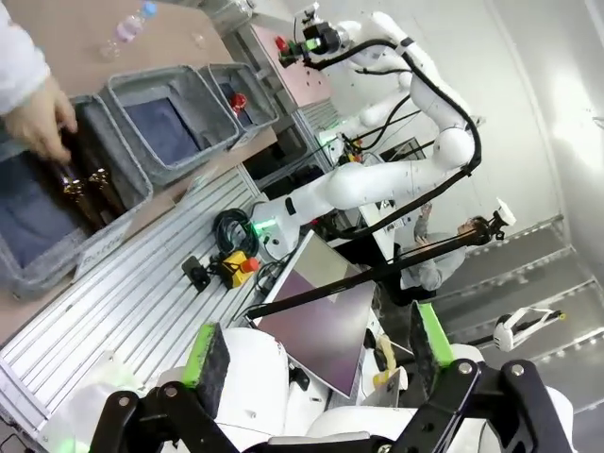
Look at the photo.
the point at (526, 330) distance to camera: 119.6 cm
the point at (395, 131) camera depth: 321.0 cm
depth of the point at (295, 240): 114.9 cm
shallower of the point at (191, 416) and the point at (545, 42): the point at (191, 416)
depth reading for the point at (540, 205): 327.6 cm
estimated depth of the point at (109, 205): 49.7 cm
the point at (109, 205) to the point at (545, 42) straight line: 327.8 cm
